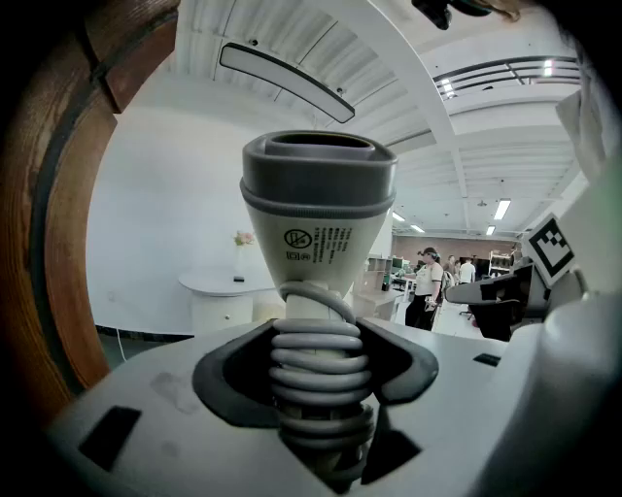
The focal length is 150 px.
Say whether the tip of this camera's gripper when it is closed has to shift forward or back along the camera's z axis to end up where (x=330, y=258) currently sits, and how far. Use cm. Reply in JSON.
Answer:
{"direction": "back", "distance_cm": 2.6}

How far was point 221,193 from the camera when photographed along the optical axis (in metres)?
1.064

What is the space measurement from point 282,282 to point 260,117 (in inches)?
69.84

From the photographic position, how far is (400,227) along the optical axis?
4.612 m

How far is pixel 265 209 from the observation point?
0.216 feet

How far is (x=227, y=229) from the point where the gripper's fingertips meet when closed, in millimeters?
1268

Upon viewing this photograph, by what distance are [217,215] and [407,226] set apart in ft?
18.052

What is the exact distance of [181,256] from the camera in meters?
0.926

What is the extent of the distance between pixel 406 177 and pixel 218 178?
305.4 cm

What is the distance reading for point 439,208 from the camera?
10.870 ft

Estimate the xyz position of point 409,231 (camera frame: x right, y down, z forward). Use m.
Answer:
(3.646, -0.625, 4.951)

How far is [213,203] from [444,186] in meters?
3.844

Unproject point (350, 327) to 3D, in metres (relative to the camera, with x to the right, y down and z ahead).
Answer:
(0.023, 0.049, 0.081)

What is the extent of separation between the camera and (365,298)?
1822 mm

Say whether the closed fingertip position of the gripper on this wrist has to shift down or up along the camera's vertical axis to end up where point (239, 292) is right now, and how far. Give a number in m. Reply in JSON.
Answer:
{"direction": "down", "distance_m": 0.171}

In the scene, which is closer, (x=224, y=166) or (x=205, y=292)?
(x=205, y=292)

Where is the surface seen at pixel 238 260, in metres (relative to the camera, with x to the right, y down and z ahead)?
(-0.553, 0.094, 1.017)

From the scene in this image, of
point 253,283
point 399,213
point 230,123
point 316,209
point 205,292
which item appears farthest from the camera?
point 399,213

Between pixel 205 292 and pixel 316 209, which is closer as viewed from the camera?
pixel 316 209

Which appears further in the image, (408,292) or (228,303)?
(408,292)

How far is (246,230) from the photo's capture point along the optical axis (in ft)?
4.000

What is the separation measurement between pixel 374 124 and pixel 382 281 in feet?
7.591

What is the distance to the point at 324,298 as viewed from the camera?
91 millimetres

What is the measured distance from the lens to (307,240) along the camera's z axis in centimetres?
7.4

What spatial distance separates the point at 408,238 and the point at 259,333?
6389 millimetres

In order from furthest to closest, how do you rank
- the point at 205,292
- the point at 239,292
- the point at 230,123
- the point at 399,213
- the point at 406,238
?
the point at 406,238
the point at 399,213
the point at 230,123
the point at 239,292
the point at 205,292

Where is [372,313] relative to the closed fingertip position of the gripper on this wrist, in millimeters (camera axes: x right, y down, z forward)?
(766, 796, 1631)
